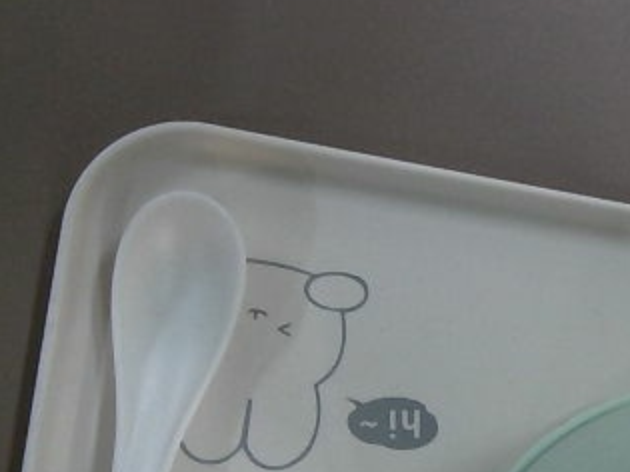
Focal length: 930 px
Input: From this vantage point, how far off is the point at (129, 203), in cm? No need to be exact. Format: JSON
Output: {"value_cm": 28}
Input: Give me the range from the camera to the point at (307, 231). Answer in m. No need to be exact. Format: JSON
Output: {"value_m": 0.29}
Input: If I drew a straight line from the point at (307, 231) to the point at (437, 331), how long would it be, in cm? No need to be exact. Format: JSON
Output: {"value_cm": 5}
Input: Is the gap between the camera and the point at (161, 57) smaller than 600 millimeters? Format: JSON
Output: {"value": true}
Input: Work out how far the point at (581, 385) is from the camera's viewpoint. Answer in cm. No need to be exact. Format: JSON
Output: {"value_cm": 29}
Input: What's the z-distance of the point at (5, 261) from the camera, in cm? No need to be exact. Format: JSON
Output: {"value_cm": 28}
